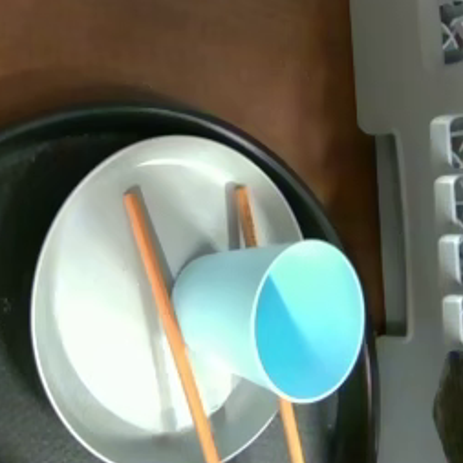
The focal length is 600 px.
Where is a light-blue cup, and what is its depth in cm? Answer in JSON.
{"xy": [291, 337], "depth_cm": 31.9}
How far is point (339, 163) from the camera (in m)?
0.44
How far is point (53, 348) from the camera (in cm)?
30.7
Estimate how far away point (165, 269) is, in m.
0.35
